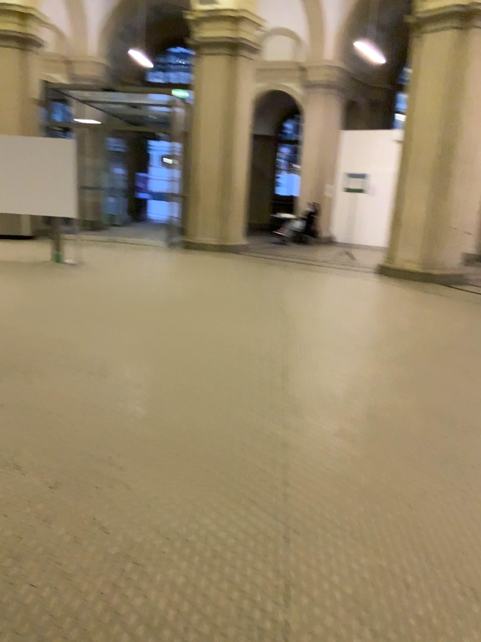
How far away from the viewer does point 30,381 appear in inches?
141

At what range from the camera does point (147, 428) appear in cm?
302

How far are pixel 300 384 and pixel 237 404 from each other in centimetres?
62

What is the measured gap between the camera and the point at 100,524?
2137mm

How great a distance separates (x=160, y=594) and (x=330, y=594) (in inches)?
23.0

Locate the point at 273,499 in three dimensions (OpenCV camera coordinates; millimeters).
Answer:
(150, 828, 2389)

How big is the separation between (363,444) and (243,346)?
1.89m

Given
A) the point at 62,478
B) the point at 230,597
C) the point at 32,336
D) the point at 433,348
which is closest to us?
the point at 230,597

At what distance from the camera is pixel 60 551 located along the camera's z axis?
197 centimetres

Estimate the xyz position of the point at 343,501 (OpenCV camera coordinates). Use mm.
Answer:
(467, 844, 2402)

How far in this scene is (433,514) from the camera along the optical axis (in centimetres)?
235

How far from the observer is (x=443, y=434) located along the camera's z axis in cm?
316

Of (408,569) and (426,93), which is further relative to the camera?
(426,93)

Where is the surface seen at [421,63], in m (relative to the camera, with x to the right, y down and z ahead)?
(1.05, -1.46, 3.10)

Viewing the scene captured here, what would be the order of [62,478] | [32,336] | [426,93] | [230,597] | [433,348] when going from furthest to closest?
[433,348]
[32,336]
[426,93]
[62,478]
[230,597]

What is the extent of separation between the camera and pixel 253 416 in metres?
3.27

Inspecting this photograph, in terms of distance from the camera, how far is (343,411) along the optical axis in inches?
134

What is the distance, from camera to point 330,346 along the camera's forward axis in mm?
4801

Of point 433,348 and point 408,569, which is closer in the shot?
point 408,569

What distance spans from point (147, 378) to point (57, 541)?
1.82 meters

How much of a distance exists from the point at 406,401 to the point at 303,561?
1899 mm

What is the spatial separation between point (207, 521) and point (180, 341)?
2631 mm
